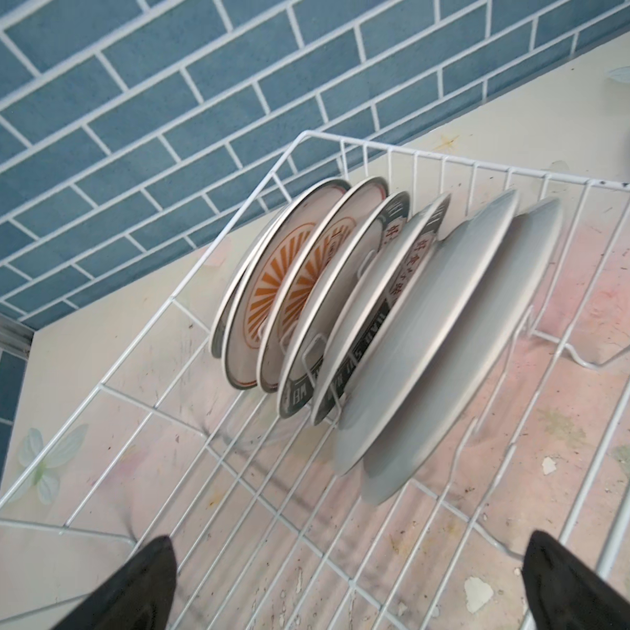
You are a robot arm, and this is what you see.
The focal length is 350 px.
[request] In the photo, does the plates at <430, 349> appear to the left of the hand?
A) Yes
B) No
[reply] B
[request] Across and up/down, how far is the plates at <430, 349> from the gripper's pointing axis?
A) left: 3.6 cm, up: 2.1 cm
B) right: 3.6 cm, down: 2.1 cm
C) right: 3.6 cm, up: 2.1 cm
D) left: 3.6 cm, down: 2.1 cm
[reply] C
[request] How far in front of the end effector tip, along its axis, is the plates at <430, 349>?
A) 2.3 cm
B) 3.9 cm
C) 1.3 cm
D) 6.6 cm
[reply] D
